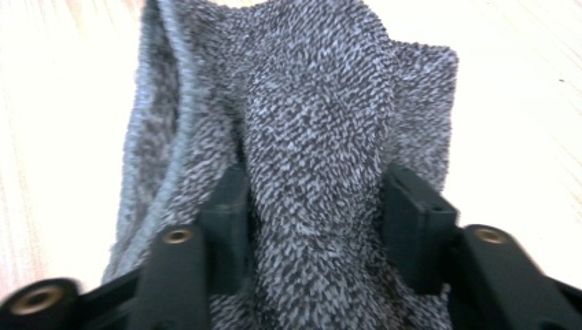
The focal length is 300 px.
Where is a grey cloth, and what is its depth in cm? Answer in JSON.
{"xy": [282, 87], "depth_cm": 9.2}
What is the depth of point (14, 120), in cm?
12.4
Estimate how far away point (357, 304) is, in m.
0.08
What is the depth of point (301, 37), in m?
0.10
